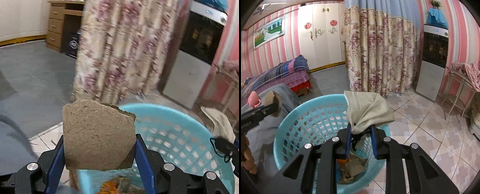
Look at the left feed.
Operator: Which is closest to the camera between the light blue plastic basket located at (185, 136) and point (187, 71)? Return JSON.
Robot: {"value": "light blue plastic basket located at (185, 136)"}
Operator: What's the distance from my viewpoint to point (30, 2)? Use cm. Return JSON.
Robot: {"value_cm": 179.7}
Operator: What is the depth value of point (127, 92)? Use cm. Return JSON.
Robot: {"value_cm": 112.1}
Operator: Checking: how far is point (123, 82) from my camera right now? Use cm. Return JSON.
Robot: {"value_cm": 102.1}
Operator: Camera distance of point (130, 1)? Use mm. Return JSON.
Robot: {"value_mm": 670}
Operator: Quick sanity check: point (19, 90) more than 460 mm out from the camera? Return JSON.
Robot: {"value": true}
